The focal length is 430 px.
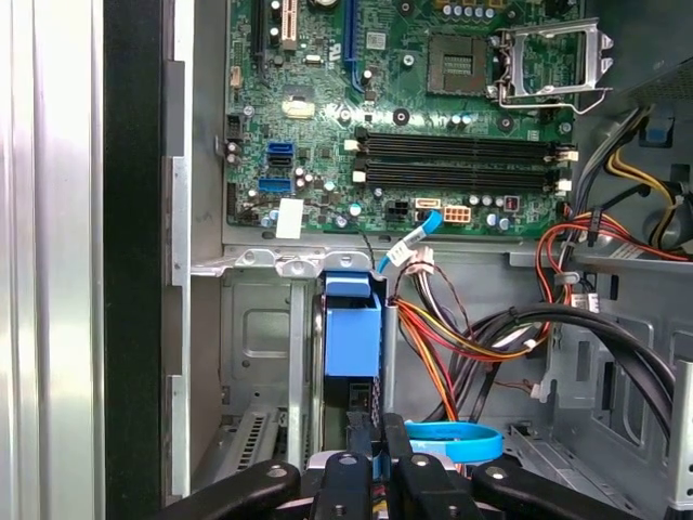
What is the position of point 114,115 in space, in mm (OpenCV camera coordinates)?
(-75, -49, 137)

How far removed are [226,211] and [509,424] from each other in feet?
0.86

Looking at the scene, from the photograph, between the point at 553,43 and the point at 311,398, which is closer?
the point at 311,398

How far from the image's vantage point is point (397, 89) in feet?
0.97

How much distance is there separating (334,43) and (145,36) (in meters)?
0.18

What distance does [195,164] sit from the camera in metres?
0.23

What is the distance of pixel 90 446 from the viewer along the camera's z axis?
318 millimetres

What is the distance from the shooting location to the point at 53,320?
310 millimetres

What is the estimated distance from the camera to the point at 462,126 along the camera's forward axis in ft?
0.97

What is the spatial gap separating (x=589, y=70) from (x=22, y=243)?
0.41 metres

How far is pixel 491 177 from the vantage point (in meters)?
0.30

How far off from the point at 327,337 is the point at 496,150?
8.09 inches

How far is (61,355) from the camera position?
312mm

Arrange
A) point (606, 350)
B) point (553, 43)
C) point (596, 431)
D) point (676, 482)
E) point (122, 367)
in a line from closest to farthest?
point (122, 367) < point (676, 482) < point (596, 431) < point (553, 43) < point (606, 350)

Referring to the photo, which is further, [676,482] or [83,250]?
[83,250]

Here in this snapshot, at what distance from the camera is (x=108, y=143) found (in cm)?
13.8

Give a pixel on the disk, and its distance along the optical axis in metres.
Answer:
(353,330), 0.163 metres

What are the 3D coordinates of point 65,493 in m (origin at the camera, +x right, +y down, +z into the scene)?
(-0.212, 0.172, 0.319)
